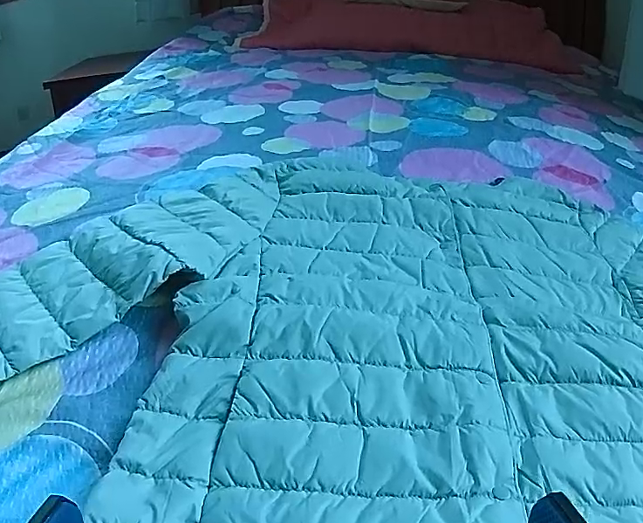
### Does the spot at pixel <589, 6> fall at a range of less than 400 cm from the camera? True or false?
True.

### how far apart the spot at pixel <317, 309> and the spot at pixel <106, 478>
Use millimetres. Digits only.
192

